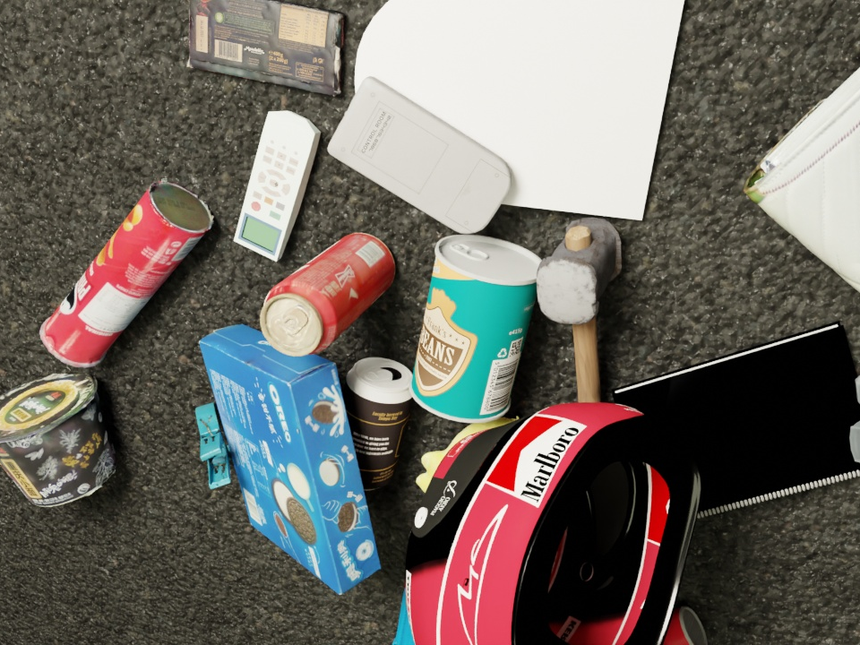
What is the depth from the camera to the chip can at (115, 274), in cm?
86.1
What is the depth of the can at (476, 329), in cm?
75.9
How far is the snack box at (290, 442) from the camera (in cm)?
84.3
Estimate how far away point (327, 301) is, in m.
0.71
